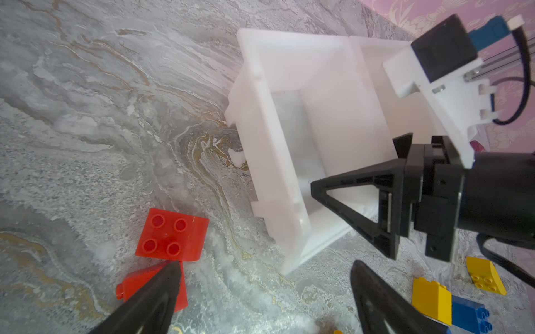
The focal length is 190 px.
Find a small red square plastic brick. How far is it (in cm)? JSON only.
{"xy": [173, 233], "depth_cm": 14.5}
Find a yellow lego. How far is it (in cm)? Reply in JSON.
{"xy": [432, 296], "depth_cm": 26.0}
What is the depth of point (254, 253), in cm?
18.7
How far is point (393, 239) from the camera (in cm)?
12.9
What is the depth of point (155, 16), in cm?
18.8
